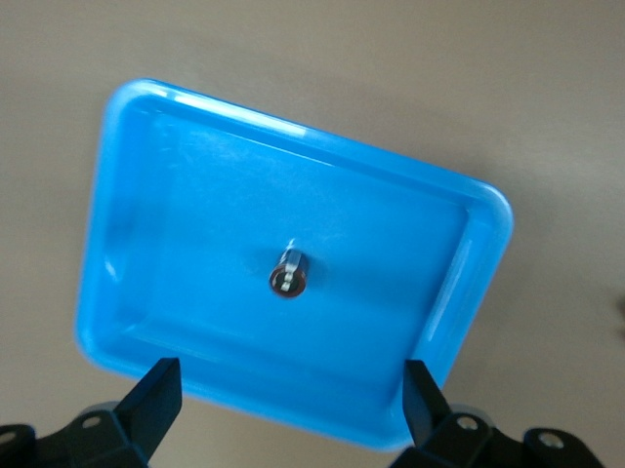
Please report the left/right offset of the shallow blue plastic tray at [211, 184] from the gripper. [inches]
3.2in left, more or less.
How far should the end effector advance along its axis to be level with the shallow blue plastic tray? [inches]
I'd say 6.9in.
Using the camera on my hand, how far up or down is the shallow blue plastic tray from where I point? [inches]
3.7in up relative to the gripper axis.
